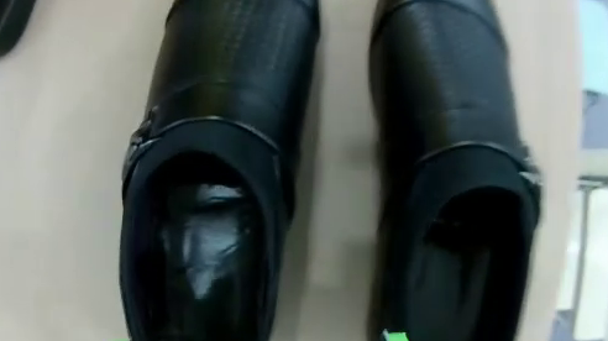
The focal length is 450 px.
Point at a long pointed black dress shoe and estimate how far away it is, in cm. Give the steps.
Position in the image: (260, 61)
Edge pixels: (131, 148), (295, 172)
Apparent size = √((295 - 131)² + (172 - 148)²) = 166 px
Physical size ≈ 7.0 cm
Distance from the camera = focal length · physical size / apparent size = 450 · 7.0 / 166 = 19.0 cm
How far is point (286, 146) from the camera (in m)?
0.185
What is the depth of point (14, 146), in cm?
26.9
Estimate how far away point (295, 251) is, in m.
0.262
